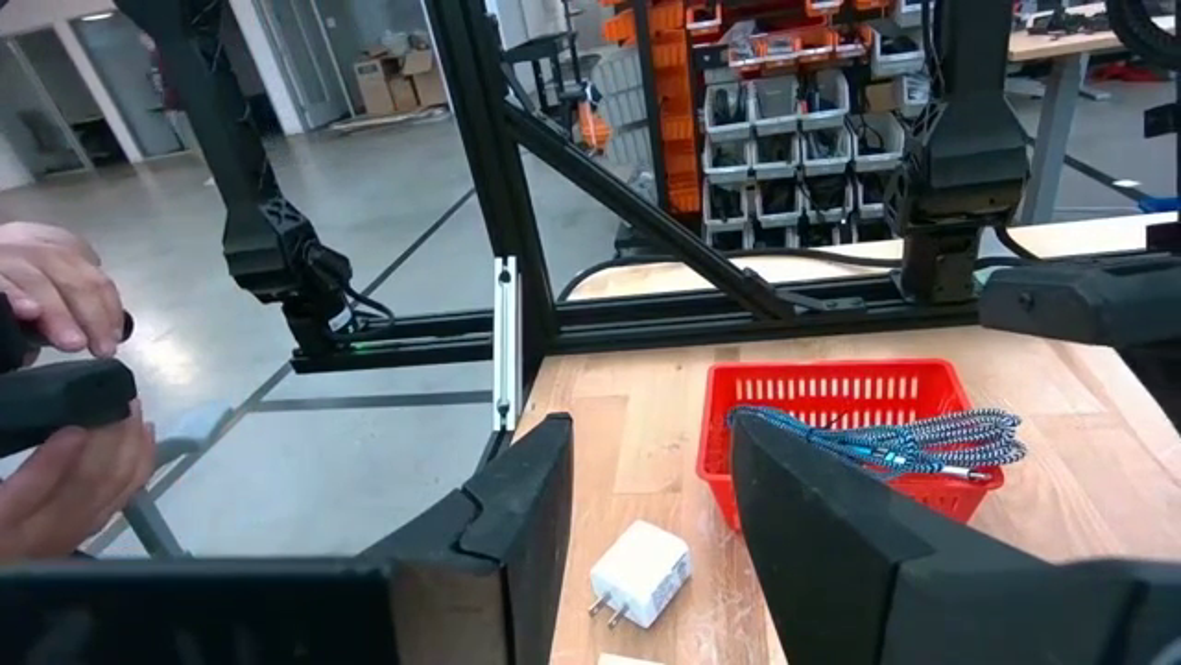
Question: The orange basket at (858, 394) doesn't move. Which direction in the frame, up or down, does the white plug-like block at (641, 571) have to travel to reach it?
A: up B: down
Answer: A

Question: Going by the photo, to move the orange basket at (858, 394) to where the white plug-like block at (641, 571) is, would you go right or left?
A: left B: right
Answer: A

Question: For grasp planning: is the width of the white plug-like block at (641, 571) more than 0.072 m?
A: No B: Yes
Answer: A

